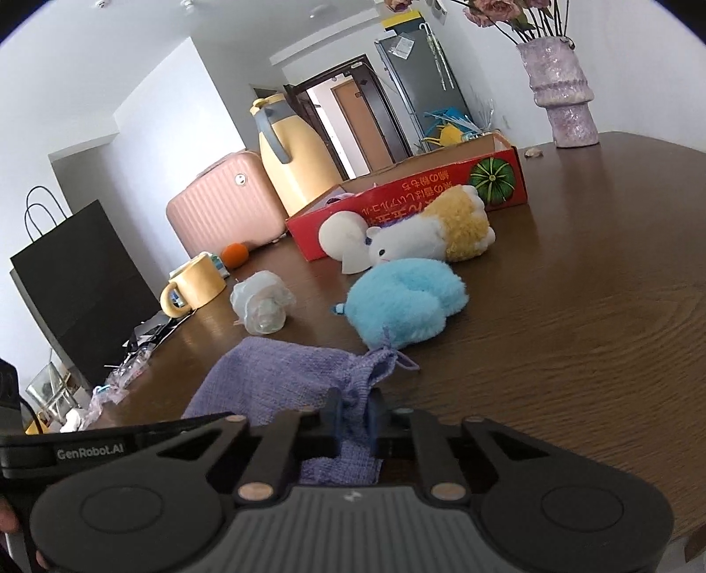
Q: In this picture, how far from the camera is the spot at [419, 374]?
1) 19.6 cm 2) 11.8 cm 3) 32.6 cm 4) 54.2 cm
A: 1
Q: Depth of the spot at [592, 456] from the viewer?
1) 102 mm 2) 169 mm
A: 1
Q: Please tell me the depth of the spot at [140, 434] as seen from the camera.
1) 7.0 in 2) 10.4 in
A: 1
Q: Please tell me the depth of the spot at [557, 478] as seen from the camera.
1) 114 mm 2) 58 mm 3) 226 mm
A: 2
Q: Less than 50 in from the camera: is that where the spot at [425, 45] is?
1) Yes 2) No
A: 2
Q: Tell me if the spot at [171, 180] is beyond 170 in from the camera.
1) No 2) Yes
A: 1
